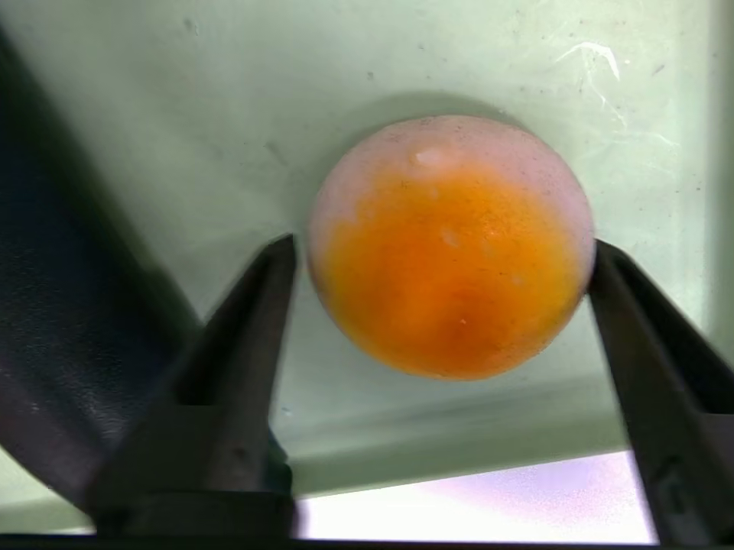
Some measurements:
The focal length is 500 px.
How far from the camera would you say pixel <616, 353> is?
Roughly 9.5 centimeters.
Say which is more distant from the camera: the bun @ <448, 244> or pixel <448, 490>.
Pixel <448, 490>, it's more distant.
Which one is more in the foreground, pixel <259, 334> or pixel <184, 428>?
Pixel <184, 428> is closer to the camera.
Find which of pixel <126, 160> and pixel <360, 516> lies farther from the camera.
Pixel <360, 516> is more distant.
